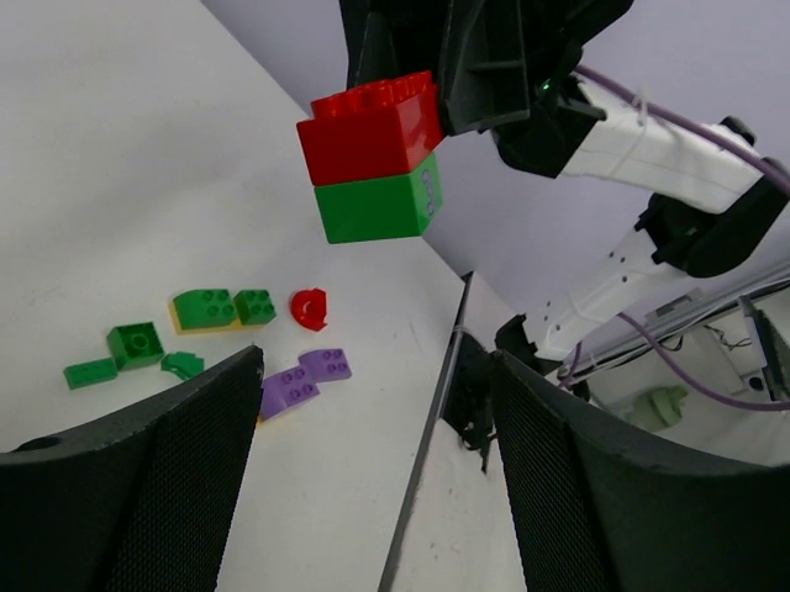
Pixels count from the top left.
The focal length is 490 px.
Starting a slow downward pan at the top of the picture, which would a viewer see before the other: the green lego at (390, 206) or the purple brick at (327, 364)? The green lego.
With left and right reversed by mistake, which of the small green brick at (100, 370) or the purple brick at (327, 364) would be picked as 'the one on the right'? The small green brick.
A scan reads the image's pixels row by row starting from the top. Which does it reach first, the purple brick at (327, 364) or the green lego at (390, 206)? The green lego.
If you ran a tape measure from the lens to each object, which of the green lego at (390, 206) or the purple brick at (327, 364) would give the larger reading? The purple brick.
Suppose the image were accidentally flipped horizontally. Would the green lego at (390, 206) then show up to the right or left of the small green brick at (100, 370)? Left.
